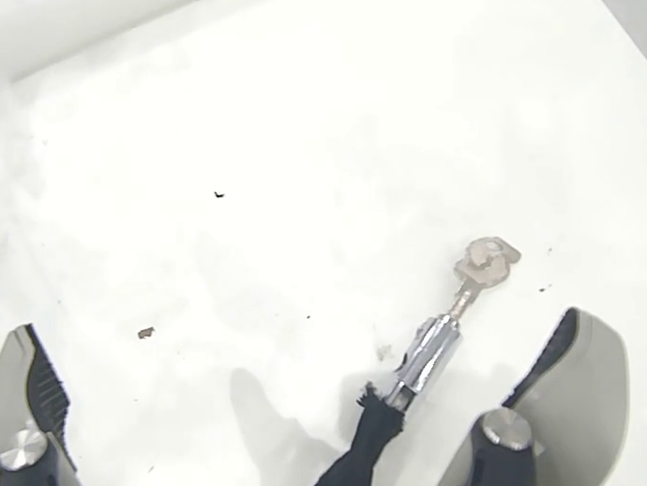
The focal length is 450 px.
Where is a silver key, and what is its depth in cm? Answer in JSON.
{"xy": [489, 258], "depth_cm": 21.7}
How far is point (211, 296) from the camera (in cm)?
25.7
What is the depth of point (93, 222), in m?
0.294
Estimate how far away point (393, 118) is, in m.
0.251
